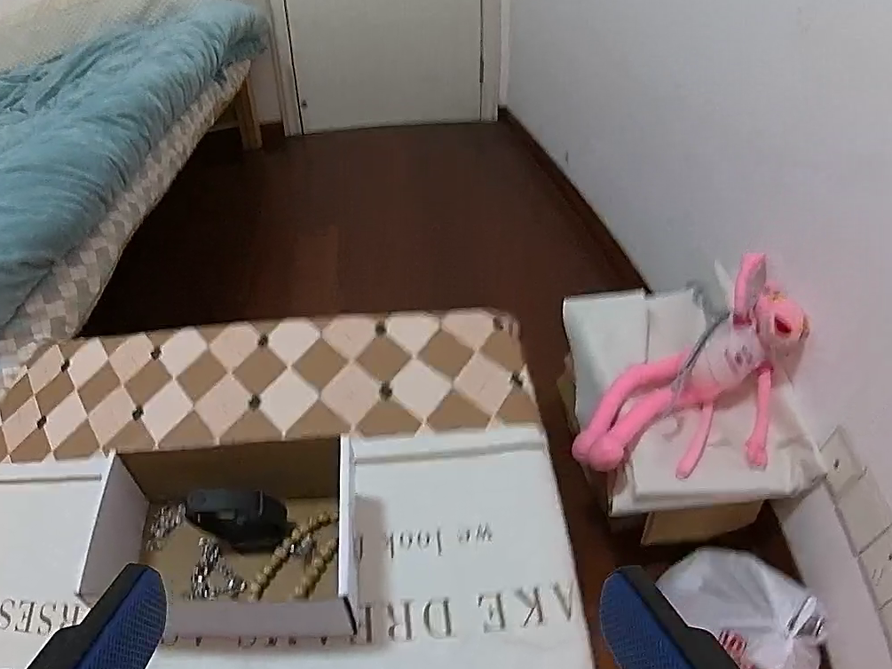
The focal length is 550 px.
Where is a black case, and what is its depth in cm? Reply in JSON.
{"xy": [236, 510], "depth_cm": 35.9}
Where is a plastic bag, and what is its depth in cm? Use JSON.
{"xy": [751, 612], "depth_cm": 57.9}
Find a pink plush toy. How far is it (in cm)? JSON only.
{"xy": [706, 373], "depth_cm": 74.1}
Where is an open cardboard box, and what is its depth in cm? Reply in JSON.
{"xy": [103, 532], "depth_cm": 34.1}
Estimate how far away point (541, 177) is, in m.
1.744
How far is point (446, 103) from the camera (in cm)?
208.7
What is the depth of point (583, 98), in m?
1.300
